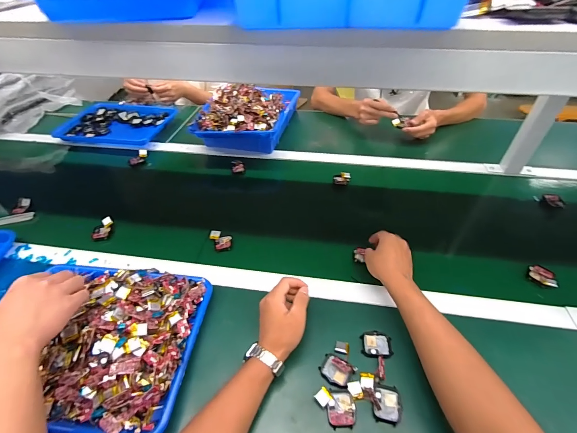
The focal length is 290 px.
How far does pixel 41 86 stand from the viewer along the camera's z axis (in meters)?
1.02

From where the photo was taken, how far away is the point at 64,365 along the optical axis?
1.347ft

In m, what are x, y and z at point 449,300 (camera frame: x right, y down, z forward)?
(0.357, 0.187, 0.651)

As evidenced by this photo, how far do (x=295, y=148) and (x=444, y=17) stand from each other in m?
0.65

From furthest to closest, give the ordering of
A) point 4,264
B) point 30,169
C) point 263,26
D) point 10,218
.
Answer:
point 30,169
point 10,218
point 4,264
point 263,26

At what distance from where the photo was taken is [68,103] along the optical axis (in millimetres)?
1108

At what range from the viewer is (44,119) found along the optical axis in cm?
102.1

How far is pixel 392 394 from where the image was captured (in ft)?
1.37

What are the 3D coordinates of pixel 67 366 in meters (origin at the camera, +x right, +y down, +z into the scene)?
(-0.310, 0.210, 0.411)

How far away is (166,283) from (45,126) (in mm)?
890

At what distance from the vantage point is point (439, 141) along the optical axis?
40.64 inches

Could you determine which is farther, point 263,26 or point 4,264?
point 4,264

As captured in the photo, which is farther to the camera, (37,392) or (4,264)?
(4,264)

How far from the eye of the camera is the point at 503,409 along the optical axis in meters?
0.32

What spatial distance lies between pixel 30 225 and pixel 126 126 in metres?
0.42

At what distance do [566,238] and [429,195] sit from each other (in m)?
0.35

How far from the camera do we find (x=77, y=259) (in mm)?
592

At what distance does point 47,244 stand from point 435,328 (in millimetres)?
756

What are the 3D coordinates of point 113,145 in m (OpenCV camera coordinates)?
(-0.525, -0.212, 0.879)

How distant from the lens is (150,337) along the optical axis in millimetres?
434

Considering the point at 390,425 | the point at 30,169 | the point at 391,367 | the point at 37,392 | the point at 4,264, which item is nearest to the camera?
the point at 37,392

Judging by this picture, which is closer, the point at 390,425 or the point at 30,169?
the point at 390,425

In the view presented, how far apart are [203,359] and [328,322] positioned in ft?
0.69
